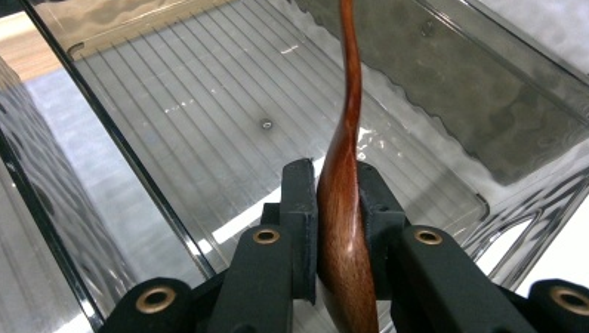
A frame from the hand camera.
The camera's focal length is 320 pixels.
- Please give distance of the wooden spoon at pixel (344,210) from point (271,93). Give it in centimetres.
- 15.0 cm or so.
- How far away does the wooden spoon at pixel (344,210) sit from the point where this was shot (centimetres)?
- 8.1 cm, roughly.
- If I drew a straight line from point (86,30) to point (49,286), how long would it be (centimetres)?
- Straight line: 16.5 cm.
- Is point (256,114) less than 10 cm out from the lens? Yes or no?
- no
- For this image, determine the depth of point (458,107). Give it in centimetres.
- 18.5 cm or so.
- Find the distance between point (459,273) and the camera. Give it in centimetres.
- Looks like 5.9 cm.
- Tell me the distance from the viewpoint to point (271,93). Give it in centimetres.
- It's 21.6 cm away.
